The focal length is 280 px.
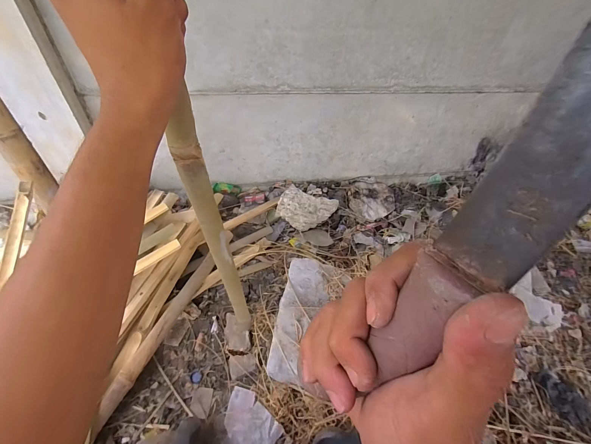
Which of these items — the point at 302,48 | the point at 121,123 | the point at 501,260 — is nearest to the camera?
the point at 501,260

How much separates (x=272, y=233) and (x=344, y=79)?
618 millimetres

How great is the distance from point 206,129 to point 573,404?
4.520ft

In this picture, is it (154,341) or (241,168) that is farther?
(241,168)

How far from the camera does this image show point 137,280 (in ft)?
2.532

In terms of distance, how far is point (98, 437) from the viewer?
62.2cm

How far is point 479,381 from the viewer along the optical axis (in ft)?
0.307

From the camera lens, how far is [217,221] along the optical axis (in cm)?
40.6

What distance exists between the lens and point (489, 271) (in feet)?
0.349

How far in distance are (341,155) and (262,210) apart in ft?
1.359

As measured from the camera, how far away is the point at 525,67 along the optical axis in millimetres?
1003

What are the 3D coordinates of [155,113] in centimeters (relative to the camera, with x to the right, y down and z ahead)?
(-9.9, -7.6, 19.8)

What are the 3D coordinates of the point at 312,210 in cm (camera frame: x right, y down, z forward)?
(6.7, -4.4, 111.1)

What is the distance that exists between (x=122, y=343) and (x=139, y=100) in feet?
2.414

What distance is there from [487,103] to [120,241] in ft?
4.432

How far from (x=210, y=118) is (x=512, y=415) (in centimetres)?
126.2

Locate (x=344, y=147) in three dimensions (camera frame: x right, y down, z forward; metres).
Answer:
(0.207, -0.316, 1.183)

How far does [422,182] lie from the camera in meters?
1.325

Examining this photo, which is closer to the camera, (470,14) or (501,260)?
(501,260)

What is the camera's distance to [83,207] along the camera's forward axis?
0.176 m

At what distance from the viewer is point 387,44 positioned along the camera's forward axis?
92.8 cm

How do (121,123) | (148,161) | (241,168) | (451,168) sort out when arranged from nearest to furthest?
(121,123) < (148,161) < (241,168) < (451,168)

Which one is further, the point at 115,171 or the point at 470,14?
the point at 470,14
